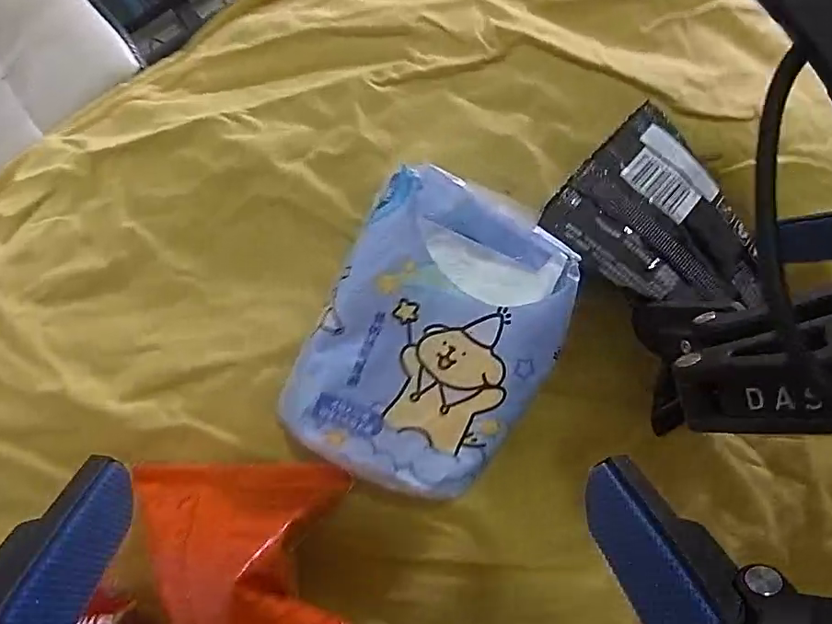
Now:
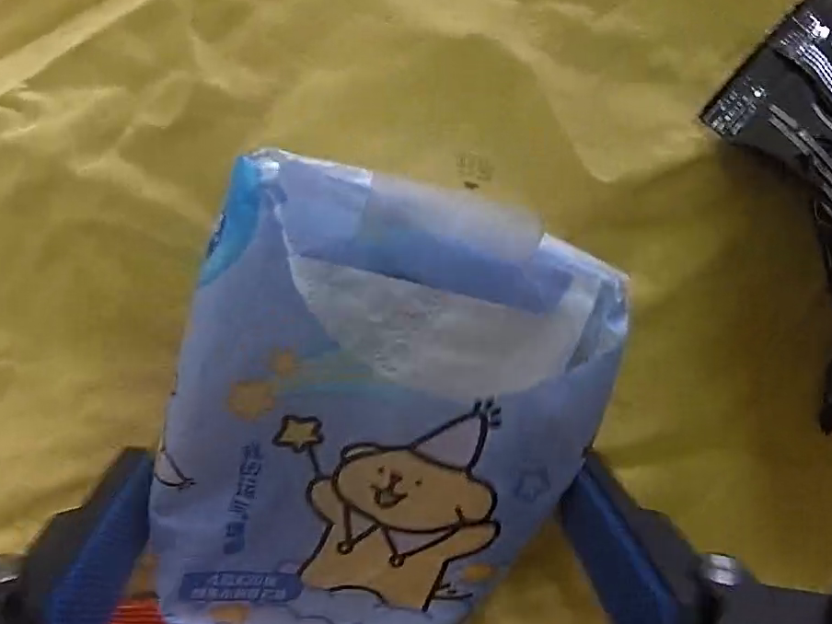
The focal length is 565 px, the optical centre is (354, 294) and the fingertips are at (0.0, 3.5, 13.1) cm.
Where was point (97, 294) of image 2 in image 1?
[270, 242]
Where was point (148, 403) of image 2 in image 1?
[288, 316]
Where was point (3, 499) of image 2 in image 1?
[154, 374]
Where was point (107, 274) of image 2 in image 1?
[280, 232]
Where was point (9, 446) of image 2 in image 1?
[174, 336]
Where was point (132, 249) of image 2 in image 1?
[298, 221]
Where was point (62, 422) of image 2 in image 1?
[223, 323]
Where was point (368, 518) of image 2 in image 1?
[431, 376]
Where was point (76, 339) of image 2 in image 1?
[248, 269]
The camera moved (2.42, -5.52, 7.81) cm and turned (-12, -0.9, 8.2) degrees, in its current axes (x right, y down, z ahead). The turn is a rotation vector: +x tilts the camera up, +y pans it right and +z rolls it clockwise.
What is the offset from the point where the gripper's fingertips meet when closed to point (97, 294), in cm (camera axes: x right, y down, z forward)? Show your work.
Match in image 1: (270, 242)
Lens distortion: too large to triangulate
Estimated depth ≈ 11.3 cm
Right of the camera ≈ -5.6 cm
Down from the camera ≈ 0.0 cm
From the fingertips = (right, down, depth) − fingertips = (-5.6, 0.0, 11.3) − (0.0, 3.5, 13.1) = (-5.6, -3.5, -1.8) cm
Would the fingertips close on that exact spot? no
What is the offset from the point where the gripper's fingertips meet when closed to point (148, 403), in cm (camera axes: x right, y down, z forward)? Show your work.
Match in image 1: (288, 316)
Lens distortion: small
Corrected for the turn = (288, 316) rotated by (12, 0.9, -8.2) degrees = (292, 206)
Disparity in y = 206 − 403 = -197 px
Pixels from centre = 206 − 294 = -88 px
Depth = (focal length × move down − pixels from centre × move ahead) ÷ disparity = (565 × (-5.52) − (-88) × 7.81) ÷ (-197) = (-3118.8 − (-687.28)) ÷ (-197) = -2431.52 ÷ (-197) = 12.3 cm
Right of the camera ≈ -4.8 cm
Down from the camera ≈ 2.5 cm
From the fingertips = (right, down, depth) − fingertips = (-4.8, 2.5, 12.3) − (0.0, 3.5, 13.1) = (-4.8, -1.0, -0.8) cm
Would the fingertips close on that exact spot? maybe
